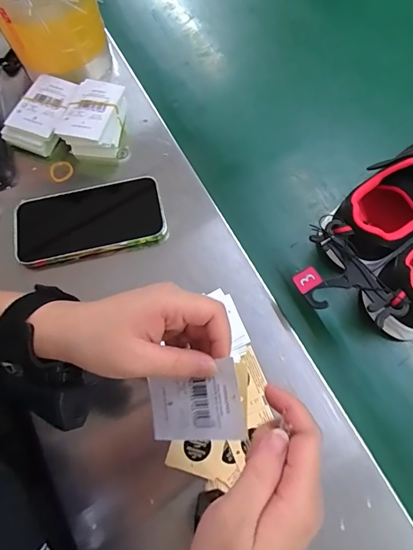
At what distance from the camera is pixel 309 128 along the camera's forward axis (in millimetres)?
474

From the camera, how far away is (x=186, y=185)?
1.428ft

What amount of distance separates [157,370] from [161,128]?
304mm

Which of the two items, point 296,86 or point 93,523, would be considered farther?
point 296,86

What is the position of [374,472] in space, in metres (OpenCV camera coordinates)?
(0.147, 0.169, 0.345)

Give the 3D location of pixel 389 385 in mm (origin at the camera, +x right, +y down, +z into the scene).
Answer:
(180, 106, 379)

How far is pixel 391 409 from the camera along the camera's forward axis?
0.372 metres

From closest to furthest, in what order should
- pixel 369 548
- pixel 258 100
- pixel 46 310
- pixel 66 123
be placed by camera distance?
1. pixel 46 310
2. pixel 369 548
3. pixel 66 123
4. pixel 258 100

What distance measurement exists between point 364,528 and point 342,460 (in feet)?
0.178

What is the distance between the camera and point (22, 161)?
0.448 meters

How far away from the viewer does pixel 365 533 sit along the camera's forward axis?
0.346 metres

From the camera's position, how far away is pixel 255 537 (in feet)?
0.665

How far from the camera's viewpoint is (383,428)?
0.371 m

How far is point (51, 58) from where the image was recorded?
0.423 m

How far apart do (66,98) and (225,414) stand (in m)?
0.373

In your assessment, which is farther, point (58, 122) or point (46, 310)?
point (58, 122)

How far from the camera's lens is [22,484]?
325 mm

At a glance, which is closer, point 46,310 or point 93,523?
point 46,310

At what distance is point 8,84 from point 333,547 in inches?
24.37

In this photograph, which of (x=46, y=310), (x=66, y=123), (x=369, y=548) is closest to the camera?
(x=46, y=310)

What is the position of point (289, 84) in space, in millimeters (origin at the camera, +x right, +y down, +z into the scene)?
(115, -264, 496)

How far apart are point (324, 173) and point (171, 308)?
29.6cm

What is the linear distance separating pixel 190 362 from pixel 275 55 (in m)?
0.461
